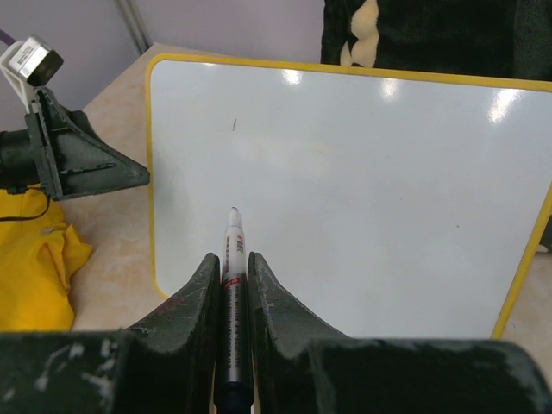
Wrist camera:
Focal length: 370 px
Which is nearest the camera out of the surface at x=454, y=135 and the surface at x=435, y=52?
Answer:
The surface at x=454, y=135
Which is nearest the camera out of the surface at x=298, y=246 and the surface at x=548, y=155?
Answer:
The surface at x=548, y=155
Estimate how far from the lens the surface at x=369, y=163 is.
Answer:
Approximately 301 millimeters
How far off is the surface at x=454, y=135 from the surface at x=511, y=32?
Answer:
Approximately 95 millimeters
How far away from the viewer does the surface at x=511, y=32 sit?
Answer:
Approximately 288 millimeters
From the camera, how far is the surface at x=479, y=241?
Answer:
Approximately 287 millimeters
